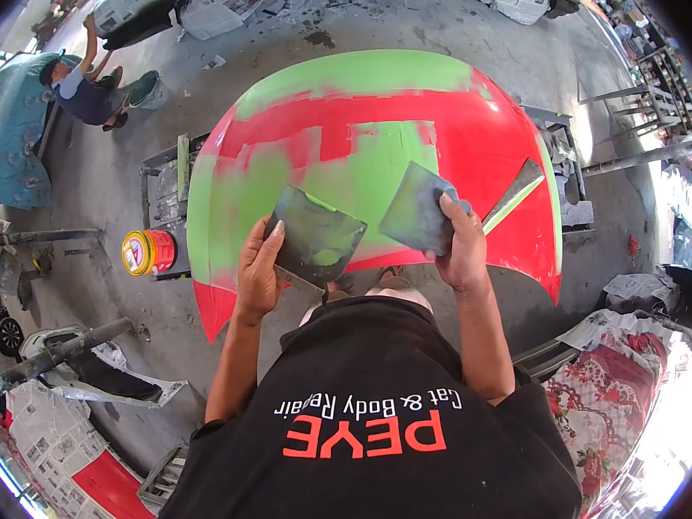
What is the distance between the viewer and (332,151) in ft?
2.103

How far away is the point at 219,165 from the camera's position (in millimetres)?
674

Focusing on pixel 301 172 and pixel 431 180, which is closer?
pixel 431 180

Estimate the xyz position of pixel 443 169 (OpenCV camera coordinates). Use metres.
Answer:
(0.252, -0.231, 0.629)

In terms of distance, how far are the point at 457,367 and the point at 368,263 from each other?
12.20 inches

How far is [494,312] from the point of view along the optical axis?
1.136ft

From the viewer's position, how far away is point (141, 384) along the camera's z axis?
1282 millimetres

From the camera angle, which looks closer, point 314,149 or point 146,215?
point 314,149

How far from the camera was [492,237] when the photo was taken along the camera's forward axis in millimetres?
1168

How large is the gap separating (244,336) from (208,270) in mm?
511

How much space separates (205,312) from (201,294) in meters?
0.065

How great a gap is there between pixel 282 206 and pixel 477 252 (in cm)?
25.9

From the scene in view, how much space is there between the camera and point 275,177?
26.09 inches

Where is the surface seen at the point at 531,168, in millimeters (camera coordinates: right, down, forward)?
(592, -291, 659)

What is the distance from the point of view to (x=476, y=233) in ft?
1.021

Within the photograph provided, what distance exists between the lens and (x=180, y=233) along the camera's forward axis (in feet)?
2.685

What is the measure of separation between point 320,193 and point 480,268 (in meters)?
0.451

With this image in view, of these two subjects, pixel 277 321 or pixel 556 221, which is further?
pixel 277 321

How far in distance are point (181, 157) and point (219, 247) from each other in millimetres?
384

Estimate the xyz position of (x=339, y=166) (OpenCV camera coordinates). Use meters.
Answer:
(-0.014, -0.237, 0.648)

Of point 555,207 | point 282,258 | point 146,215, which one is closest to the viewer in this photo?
point 282,258

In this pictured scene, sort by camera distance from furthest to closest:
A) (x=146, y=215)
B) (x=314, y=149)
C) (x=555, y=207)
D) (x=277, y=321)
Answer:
(x=277, y=321) > (x=146, y=215) > (x=555, y=207) > (x=314, y=149)

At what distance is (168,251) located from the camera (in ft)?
2.475
